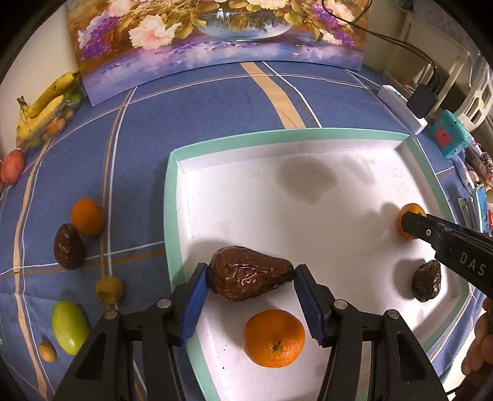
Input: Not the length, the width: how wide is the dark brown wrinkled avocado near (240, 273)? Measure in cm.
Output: 3.0 cm
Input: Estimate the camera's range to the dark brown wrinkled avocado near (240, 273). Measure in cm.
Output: 10.0 cm
